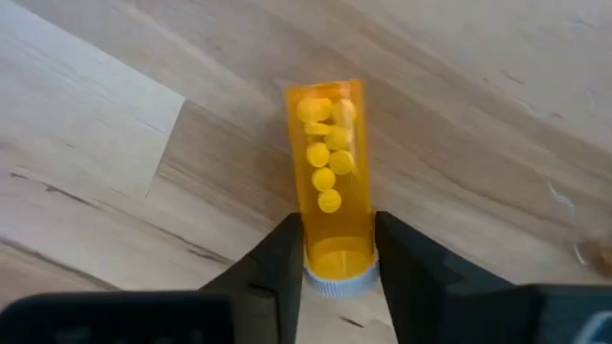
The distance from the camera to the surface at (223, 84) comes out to 10 centimetres.
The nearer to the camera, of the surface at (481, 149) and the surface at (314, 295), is the surface at (481, 149).
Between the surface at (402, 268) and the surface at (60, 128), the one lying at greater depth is the surface at (60, 128).
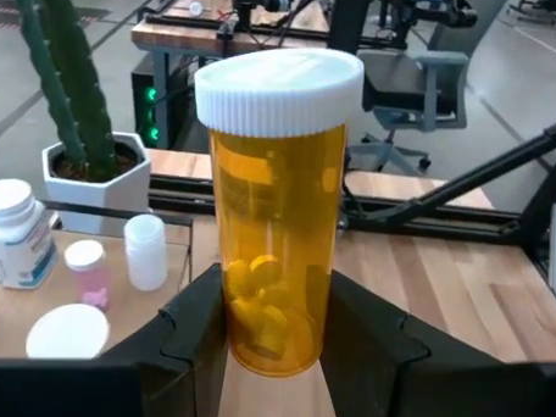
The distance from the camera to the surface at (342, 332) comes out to 8 centimetres.
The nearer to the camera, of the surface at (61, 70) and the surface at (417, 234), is the surface at (61, 70).
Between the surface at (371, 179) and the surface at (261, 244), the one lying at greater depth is the surface at (371, 179).
